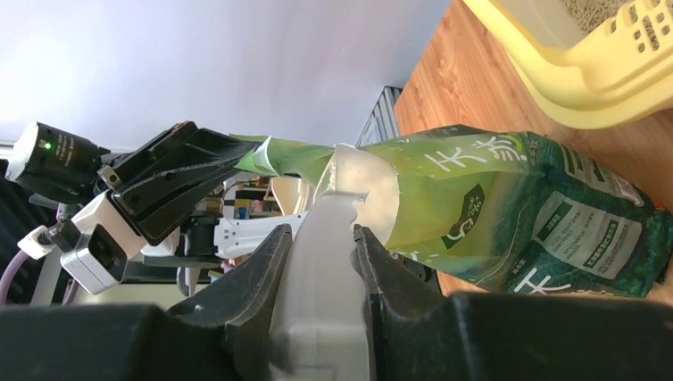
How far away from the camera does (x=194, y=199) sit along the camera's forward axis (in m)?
0.33

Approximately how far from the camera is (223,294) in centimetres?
7.8

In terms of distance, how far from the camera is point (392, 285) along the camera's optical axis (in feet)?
0.28

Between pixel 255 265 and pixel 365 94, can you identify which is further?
pixel 365 94

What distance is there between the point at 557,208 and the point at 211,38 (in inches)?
24.10

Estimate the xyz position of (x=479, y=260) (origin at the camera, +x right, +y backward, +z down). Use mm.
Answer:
(89, -242, 44)

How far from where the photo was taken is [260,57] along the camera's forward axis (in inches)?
27.84

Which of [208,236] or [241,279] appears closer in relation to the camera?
[241,279]

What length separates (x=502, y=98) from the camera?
0.47 m

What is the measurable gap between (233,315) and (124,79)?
2.587 ft

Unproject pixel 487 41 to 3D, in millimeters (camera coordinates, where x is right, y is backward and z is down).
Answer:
(196, -500, -194)

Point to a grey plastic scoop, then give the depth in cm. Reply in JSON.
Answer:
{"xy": [326, 267], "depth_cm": 10.6}

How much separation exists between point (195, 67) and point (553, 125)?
0.60m

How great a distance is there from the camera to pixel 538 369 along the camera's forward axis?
3.3 centimetres

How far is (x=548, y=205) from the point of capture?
25.5 centimetres

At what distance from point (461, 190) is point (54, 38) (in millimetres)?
734

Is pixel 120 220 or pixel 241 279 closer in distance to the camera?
pixel 241 279

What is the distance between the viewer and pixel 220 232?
2.111ft
